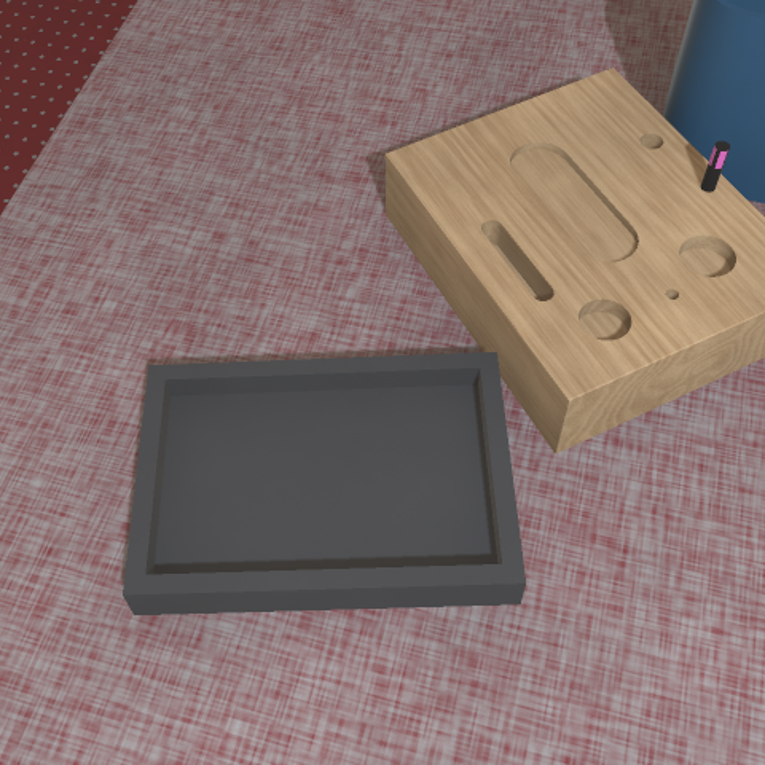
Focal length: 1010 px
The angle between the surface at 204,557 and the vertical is 90°.
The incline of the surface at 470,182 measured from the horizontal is 0°.
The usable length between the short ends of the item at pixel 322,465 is 118mm.
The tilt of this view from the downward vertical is 34°.
